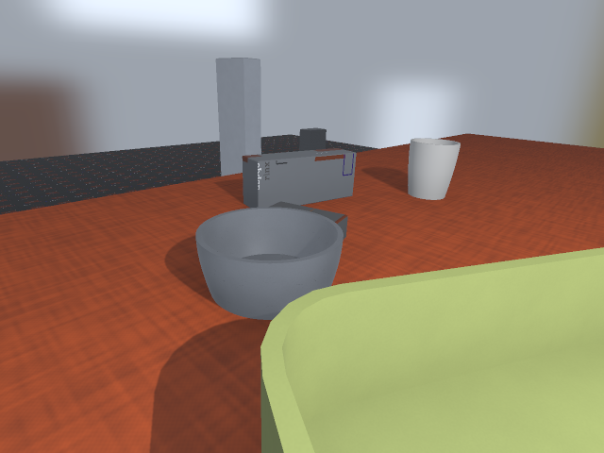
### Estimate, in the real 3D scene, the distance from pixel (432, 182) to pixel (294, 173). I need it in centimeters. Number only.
17

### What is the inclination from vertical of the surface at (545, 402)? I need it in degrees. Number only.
90

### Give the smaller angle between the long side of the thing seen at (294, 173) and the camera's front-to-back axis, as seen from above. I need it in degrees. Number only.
55

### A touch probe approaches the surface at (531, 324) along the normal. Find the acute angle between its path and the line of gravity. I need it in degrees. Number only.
90

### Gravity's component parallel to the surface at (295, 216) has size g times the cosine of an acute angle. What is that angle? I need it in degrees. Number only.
3

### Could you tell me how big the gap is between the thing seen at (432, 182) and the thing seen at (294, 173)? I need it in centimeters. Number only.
7

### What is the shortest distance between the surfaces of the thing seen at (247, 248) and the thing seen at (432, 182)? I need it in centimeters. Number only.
22

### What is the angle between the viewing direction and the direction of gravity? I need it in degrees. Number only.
68

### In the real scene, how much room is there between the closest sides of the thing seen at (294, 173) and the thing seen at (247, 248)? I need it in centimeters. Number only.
10

